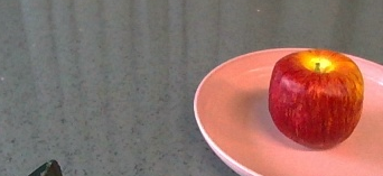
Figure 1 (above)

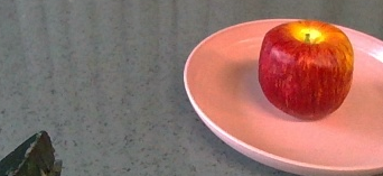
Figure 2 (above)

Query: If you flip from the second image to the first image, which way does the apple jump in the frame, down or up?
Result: down
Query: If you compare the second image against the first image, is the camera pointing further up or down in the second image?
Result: down
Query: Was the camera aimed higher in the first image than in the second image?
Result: yes
